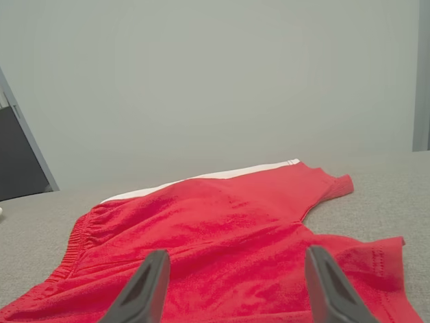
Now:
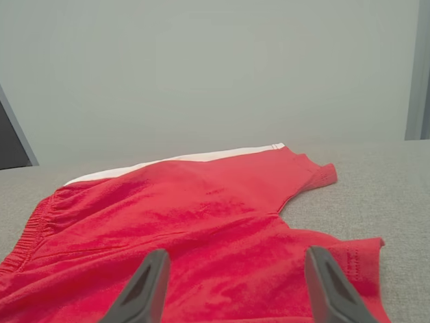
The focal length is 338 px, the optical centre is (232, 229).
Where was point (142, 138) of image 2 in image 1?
[159, 161]
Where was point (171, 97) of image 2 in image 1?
[186, 121]
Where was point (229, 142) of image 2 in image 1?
[242, 161]
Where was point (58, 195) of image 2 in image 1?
[94, 212]
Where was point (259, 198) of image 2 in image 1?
[281, 209]
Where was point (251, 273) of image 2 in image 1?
[282, 275]
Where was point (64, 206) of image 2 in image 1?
[101, 221]
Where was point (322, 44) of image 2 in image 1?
[328, 66]
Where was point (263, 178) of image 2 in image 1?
[283, 191]
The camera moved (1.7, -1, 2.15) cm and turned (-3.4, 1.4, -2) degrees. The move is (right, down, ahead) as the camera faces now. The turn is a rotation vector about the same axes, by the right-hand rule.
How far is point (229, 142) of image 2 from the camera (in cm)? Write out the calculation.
Match in image 1: (242, 161)
Lens distortion: small
Corrected for the turn = (242, 161) rotated by (3.4, -1.4, 2) degrees = (237, 140)
Disparity in x = 237 − 229 = 8 px, too small to triangulate
Depth ≈ 76.8 cm
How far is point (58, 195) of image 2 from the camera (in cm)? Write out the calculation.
Match in image 1: (94, 212)
Lens distortion: small
Corrected for the turn = (94, 212) rotated by (3.4, -1.4, 2) degrees = (85, 186)
Disparity in x = 85 − 58 = 27 px
Pixels from centre = 85 − 232 = -147 px
Depth = (focal length × move right − pixels from centre × move ahead) / disparity = (338 × 1.7 − (-147) × 2.15) / 27 = (574.6 − (-316.05)) / 27 = 890.65 / 27 = 33.0 cm
